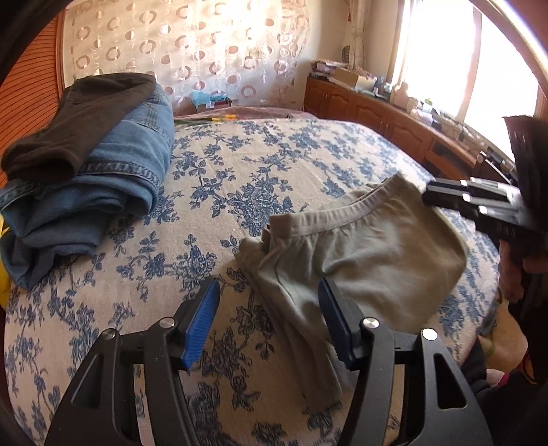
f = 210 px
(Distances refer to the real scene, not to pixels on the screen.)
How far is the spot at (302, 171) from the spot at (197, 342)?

Roughly 22.1 cm in a straight line.

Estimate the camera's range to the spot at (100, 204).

About 13.4 cm from the camera.

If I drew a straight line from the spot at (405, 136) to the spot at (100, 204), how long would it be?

I'd say 159.9 cm.

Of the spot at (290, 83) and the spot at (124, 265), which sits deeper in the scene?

The spot at (290, 83) is further away.

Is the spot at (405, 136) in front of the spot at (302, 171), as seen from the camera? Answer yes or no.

no

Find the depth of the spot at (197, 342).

Maybe 7.5 cm.

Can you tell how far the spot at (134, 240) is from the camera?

15.8 cm or so.

